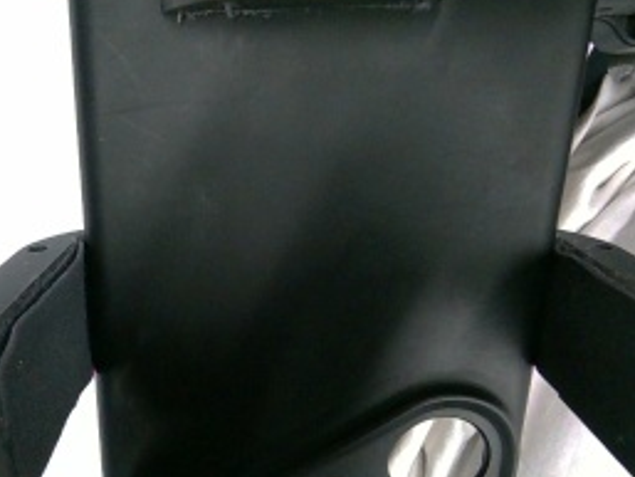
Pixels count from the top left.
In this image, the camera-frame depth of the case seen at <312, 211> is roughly 78 mm.
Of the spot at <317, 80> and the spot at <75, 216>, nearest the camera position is the spot at <317, 80>.
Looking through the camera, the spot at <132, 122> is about 73 mm away.
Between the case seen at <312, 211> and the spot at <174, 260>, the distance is 21 mm.
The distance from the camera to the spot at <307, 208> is 77 mm.
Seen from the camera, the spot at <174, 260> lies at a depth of 77 mm.
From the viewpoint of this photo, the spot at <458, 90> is 76 mm away.
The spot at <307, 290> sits 80 mm from the camera.
